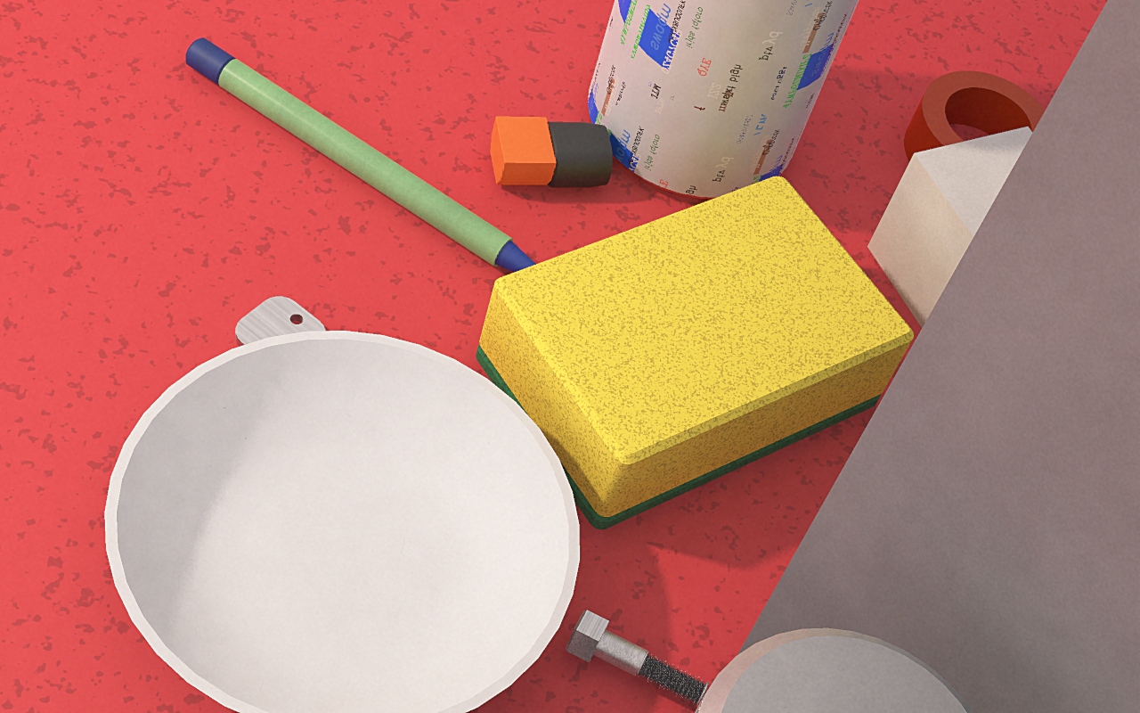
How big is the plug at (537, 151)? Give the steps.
True size ≈ 4.0 cm
Endpoints: (491, 149), (612, 155)
Size in pixels = √((612 − 491)² + (155 − 149)²) = 121 px
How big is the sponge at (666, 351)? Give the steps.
True size ≈ 11.3 cm
Endpoints: (527, 415), (857, 264)
Size in pixels = √((857 − 527)² + (415 − 264)²) = 363 px
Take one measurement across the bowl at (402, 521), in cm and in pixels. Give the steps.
True size ≈ 12.5 cm
Endpoints: (105, 521), (578, 521)
Size in pixels = 578 − 105 = 473 px
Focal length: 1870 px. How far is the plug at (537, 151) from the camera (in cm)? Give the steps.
Depth = focal length × true size / size in pixels = 1870 × 4.0 / 121 = 61.8 cm
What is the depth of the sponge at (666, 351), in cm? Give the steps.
Depth = focal length × true size / size in pixels = 1870 × 11.3 / 363 = 58.2 cm
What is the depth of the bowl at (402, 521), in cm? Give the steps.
Depth = focal length × true size / size in pixels = 1870 × 12.5 / 473 = 49.4 cm
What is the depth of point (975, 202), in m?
0.589
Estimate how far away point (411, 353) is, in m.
0.535
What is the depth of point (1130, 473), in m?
0.359
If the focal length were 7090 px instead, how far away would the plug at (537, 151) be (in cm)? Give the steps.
Depth = focal length × true size / size in pixels = 7090 × 4.0 / 121 = 234.4 cm
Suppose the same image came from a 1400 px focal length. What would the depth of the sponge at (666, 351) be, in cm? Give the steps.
Depth = focal length × true size / size in pixels = 1400 × 11.3 / 363 = 43.6 cm
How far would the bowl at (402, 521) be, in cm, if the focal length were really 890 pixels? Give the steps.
Depth = focal length × true size / size in pixels = 890 × 12.5 / 473 = 23.5 cm
